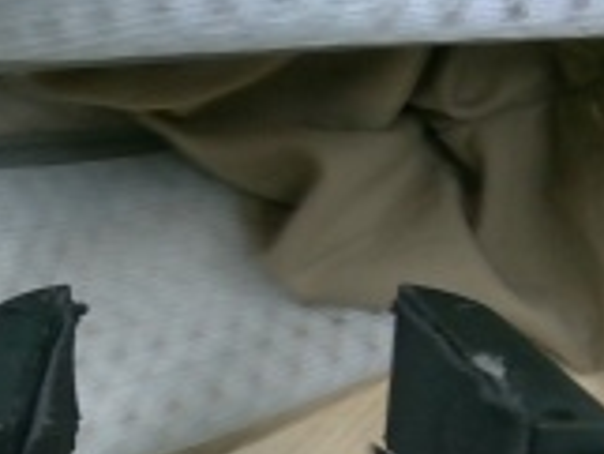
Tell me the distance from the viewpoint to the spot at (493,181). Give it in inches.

About 5.7in

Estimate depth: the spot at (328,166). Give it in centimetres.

About 14.5cm

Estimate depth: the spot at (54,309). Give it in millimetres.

About 90mm

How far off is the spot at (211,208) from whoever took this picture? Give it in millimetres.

About 150mm

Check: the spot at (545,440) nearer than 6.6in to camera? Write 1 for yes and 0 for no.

1

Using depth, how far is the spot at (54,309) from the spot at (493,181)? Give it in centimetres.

About 8.3cm

